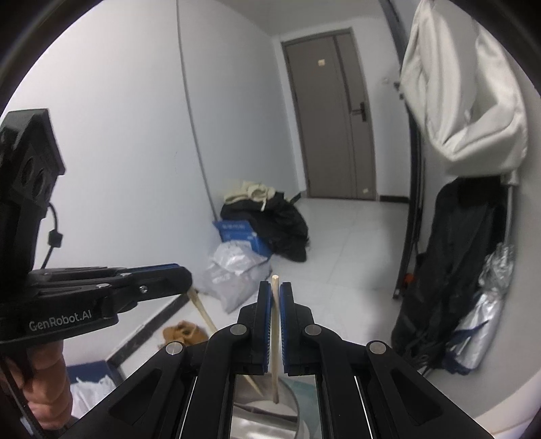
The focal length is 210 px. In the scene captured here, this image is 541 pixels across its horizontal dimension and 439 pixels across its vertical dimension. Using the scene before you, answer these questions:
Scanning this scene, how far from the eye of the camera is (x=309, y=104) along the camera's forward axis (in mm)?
1974

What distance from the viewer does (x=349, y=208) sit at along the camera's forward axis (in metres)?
2.05

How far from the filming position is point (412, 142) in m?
0.57

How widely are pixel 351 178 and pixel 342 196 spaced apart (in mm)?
262

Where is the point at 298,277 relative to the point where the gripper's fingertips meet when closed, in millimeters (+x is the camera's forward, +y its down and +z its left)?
(1109, 224, -132)

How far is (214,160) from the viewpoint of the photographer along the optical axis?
128.2cm

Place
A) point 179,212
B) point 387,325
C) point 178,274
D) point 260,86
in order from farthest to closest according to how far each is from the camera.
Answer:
1. point 260,86
2. point 179,212
3. point 387,325
4. point 178,274

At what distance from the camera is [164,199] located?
3.271ft

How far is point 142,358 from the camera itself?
30.50 inches

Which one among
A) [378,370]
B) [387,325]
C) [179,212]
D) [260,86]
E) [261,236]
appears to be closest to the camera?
[378,370]

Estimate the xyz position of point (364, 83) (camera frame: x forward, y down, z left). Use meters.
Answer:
(1.558, -1.529, -0.893)

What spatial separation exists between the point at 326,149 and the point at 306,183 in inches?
19.56

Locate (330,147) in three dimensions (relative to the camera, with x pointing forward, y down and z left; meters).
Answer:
(2.128, -0.964, -0.603)

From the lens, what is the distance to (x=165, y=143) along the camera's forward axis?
940 millimetres

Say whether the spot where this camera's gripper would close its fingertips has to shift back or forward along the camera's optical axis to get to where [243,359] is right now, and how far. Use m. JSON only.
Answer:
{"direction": "back", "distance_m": 0.063}

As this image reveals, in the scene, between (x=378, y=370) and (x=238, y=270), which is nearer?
(x=378, y=370)

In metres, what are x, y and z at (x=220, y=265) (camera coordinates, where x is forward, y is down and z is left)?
(1.244, 0.195, 0.341)

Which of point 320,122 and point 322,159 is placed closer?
point 320,122

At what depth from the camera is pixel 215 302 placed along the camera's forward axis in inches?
44.34

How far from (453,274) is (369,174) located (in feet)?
6.90

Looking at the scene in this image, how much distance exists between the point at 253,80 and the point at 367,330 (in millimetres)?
2052

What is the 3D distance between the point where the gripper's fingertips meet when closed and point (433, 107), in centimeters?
29.4

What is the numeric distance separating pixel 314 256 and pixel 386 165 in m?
1.35

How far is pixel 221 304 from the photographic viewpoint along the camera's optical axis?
3.662 feet

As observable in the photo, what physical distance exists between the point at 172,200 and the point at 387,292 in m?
1.27

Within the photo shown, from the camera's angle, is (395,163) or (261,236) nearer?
(261,236)

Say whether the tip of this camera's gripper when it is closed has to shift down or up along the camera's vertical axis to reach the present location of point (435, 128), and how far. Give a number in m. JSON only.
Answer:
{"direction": "up", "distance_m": 0.174}
